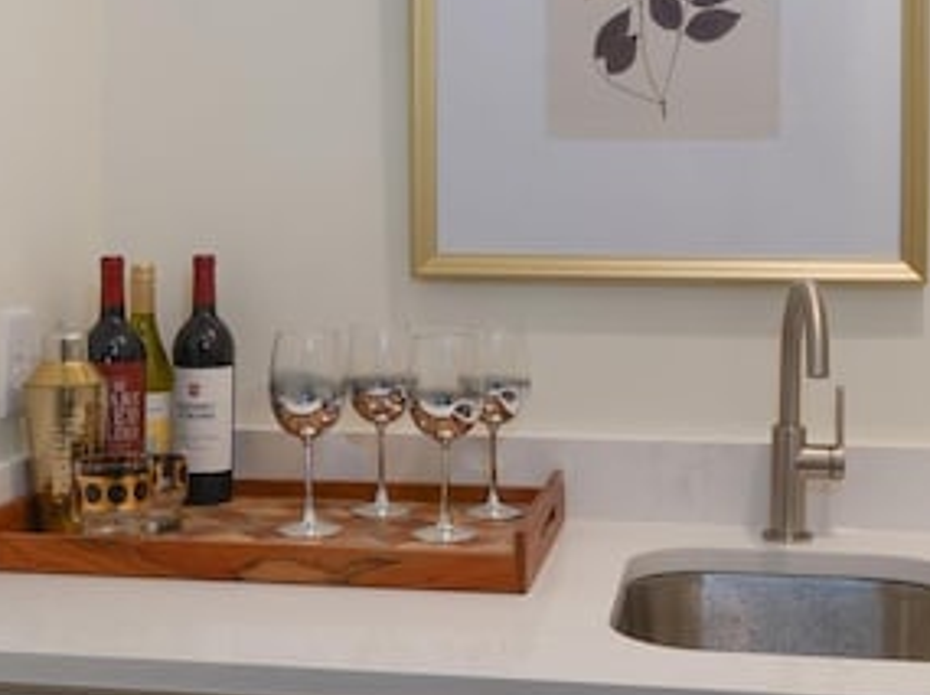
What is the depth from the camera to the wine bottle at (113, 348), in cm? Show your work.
Edges: (105, 256), (128, 464)
Real size parallel to the image plane ≈ 25.2 cm
Size in pixels = sqrt((128 - 105)^2 + (464 - 256)^2) = 209 px
Focal length ≈ 1440 px
Distance from the camera = focal length * real size / size in pixels = 1440 * 25.2 / 209 = 173.6 cm
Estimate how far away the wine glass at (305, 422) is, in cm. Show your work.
Edges: (307, 339), (307, 540)
Real size parallel to the image plane ≈ 23.5 cm
Size in pixels = 540 - 339 = 201 px
Distance from the camera = focal length * real size / size in pixels = 1440 * 23.5 / 201 = 168.4 cm
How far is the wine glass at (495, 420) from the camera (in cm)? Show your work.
Edges: (502, 334), (502, 523)
Real size parallel to the image plane ≈ 22.8 cm
Size in pixels = 523 - 334 = 189 px
Distance from the camera = focal length * real size / size in pixels = 1440 * 22.8 / 189 = 173.7 cm
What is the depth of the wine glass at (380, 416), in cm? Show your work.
Edges: (379, 330), (377, 521)
Real size parallel to the image plane ≈ 23.4 cm
Size in pixels = sqrt((379 - 377)^2 + (521 - 330)^2) = 191 px
Distance from the camera = focal length * real size / size in pixels = 1440 * 23.4 / 191 = 176.4 cm
